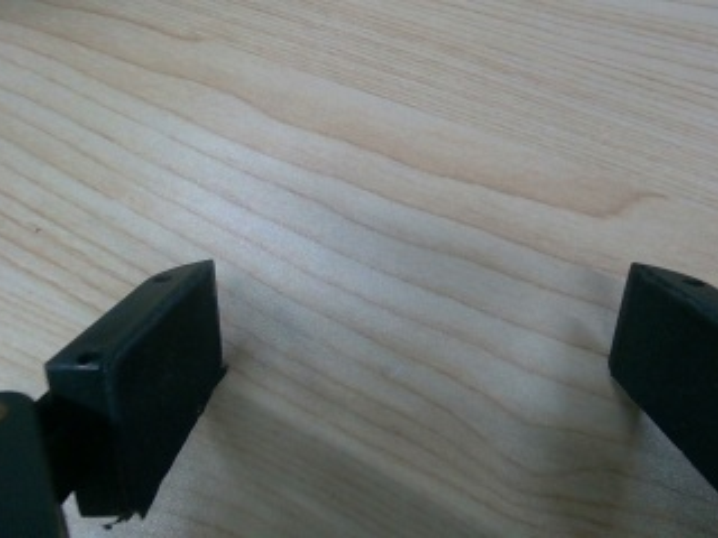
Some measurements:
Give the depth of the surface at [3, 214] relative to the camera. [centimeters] 12.0 centimeters
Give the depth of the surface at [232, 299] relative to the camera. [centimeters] 10.9 centimeters
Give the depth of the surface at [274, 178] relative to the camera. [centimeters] 12.3 centimeters
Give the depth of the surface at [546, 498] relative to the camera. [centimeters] 8.8 centimeters
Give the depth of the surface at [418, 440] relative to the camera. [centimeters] 9.4 centimeters
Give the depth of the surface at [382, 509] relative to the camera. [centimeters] 8.8 centimeters
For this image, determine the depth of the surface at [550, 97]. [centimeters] 13.4 centimeters
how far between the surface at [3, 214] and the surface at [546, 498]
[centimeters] 13.8 centimeters
